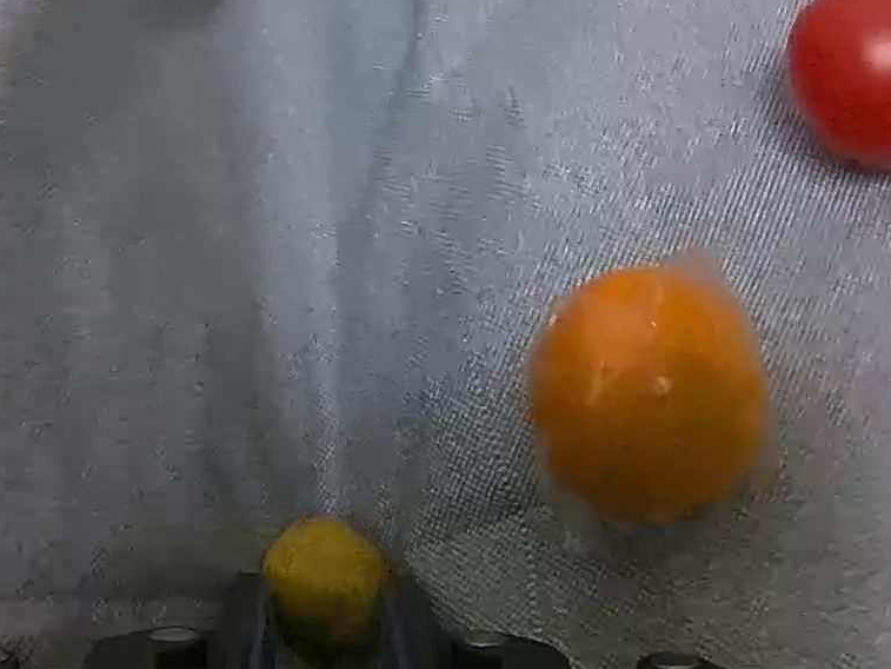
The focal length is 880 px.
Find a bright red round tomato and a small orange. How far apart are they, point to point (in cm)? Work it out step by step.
Bright red round tomato: pixel (868, 52), depth ~ 11.5 cm
Small orange: pixel (645, 366), depth ~ 11.8 cm
Offset in the image plane ~ 6.6 cm
Depth offset = 11.8 - 11.5 = 0.3 cm
Distance = sqrt(offset in the image plane**2 + depth offset**2) = sqrt(6.6**2 + 0.3**2) = 6.6 cm
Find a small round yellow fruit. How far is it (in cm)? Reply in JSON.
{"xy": [325, 574], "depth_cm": 15.2}
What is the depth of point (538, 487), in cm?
15.9
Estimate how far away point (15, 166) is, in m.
0.142
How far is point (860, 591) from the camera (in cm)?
11.7
